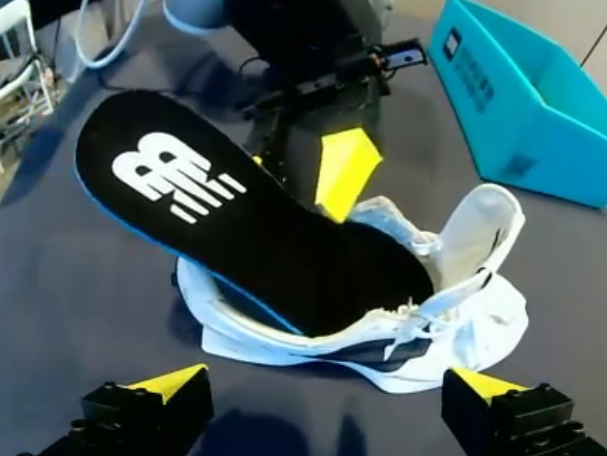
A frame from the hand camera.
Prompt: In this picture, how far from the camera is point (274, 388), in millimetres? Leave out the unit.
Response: 234

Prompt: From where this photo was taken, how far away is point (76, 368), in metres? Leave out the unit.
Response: 0.218

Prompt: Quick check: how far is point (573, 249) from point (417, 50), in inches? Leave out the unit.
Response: 15.5

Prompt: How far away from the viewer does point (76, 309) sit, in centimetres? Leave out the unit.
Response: 24.5

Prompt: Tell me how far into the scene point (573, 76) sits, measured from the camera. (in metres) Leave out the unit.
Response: 0.439

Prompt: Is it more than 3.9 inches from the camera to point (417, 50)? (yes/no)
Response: yes

